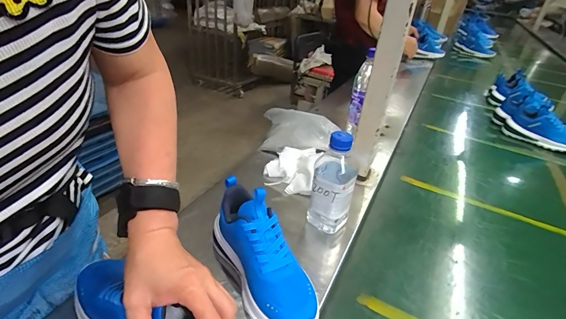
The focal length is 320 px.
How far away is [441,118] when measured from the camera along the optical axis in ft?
3.702

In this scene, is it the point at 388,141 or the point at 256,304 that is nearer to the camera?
the point at 256,304

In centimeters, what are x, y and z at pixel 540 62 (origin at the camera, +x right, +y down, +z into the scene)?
(160.8, -60.6, 199.7)

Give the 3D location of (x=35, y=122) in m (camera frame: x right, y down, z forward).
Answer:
(-0.195, -0.029, 0.252)

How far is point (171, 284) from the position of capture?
0.911 feet

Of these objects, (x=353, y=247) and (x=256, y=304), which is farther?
(x=353, y=247)

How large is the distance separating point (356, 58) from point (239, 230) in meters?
1.280

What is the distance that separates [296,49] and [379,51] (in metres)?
1.679

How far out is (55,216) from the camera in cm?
35.7

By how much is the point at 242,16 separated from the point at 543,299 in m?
2.313

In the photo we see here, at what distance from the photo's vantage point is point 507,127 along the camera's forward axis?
0.942m

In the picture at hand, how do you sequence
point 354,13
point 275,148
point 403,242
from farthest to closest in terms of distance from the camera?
1. point 354,13
2. point 275,148
3. point 403,242

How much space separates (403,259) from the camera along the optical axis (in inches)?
20.27

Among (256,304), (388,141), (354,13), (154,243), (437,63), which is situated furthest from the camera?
(437,63)

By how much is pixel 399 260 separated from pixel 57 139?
0.480 meters

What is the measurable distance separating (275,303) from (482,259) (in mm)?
378

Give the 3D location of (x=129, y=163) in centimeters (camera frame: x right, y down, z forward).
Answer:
(-15.6, 0.5, 32.4)

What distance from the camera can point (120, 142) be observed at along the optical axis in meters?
0.329

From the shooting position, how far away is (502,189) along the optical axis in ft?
2.302

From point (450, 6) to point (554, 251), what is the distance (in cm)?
195.8

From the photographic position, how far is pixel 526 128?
0.907 m

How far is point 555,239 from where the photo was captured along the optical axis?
0.575m

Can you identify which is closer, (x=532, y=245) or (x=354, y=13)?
(x=532, y=245)
